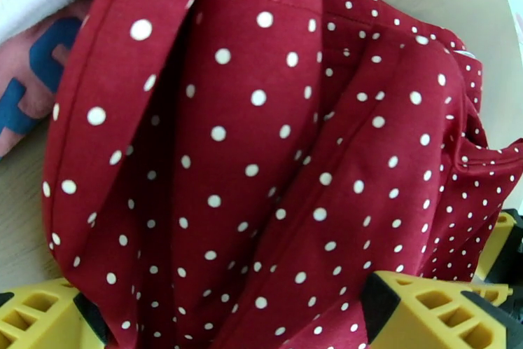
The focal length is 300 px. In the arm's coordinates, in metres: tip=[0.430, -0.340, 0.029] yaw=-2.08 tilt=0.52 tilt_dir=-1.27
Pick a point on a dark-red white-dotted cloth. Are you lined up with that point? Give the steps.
Dark-red white-dotted cloth: pixel (260, 78)
Where the gripper would land: (248, 289)
Gap right in the image ≈ -0.003 m
Gap up in the image ≈ 0.066 m
Image right, in the arm's axes = (cos(yaw), sin(yaw)) = (cos(-2.08), sin(-2.08)) = (-0.487, -0.873)
Image up, in the arm's axes = (-sin(yaw), cos(yaw)) = (0.873, -0.487)
Move = gap right × image right + gap up × image up = -0.003 × (-0.487, -0.873) + 0.066 × (0.873, -0.487) = (0.059, -0.030) m
Target = tip + move = (0.430, -0.340) + (0.059, -0.030) = (0.489, -0.370) m
Distance to move = √(0.059² + (-0.030)²) = 0.066 m
Lined up (within 0.02 m)? 0.066 ≥ 0.02, so no
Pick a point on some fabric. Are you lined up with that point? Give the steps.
Fabric: pixel (17, 79)
Where the gripper would land: (248, 289)
Gap right in the image ≈ -0.071 m
Gap up in the image ≈ 0.070 m
Image right, in the arm's axes = (cos(yaw), sin(yaw)) = (cos(-2.08), sin(-2.08)) = (-0.487, -0.873)
Image up, in the arm's axes = (-sin(yaw), cos(yaw)) = (0.873, -0.487)
Move = gap right × image right + gap up × image up = -0.071 × (-0.487, -0.873) + 0.070 × (0.873, -0.487) = (0.096, 0.028) m
Target = tip + move = (0.430, -0.340) + (0.096, 0.028) = (0.526, -0.312) m
Distance to move = √(0.096² + 0.028²) = 0.100 m
Lined up (within 0.02 m)? 0.100 ≥ 0.02, so no
